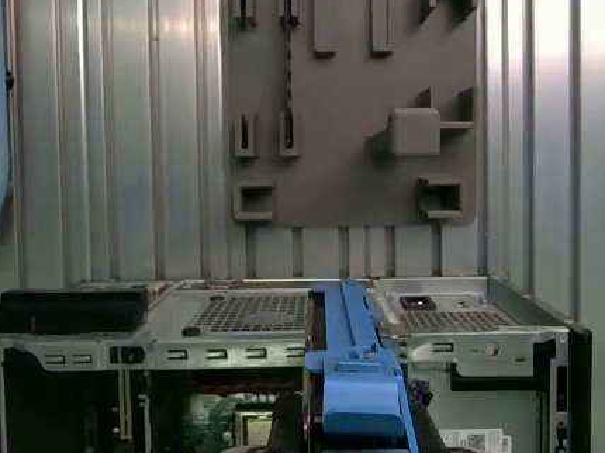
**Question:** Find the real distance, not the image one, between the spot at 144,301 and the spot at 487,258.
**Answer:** 0.286 metres

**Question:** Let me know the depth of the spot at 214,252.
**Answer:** 0.478 metres

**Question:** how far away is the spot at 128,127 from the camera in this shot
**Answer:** 0.470 metres

